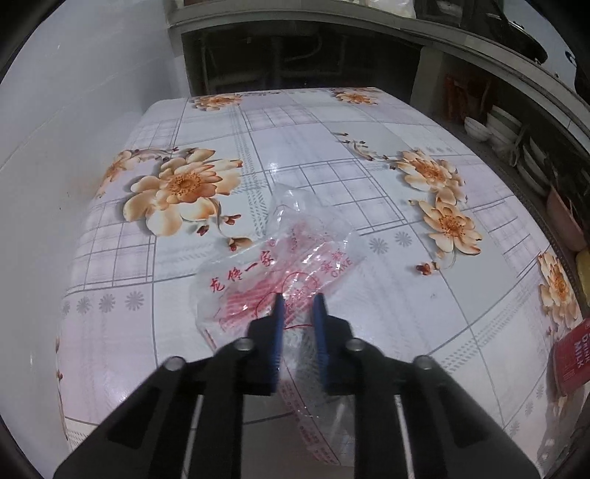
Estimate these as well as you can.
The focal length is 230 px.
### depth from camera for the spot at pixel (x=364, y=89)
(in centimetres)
about 43.2 centimetres

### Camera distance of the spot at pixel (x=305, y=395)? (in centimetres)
about 10.0 centimetres

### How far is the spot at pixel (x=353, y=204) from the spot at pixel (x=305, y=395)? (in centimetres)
about 14.7 centimetres

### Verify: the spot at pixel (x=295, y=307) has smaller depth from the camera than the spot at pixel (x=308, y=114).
yes

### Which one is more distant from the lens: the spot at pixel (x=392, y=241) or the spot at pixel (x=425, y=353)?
the spot at pixel (x=392, y=241)

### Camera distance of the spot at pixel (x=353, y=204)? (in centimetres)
about 18.2 centimetres

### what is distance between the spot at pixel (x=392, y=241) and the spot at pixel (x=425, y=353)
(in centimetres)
about 8.5 centimetres

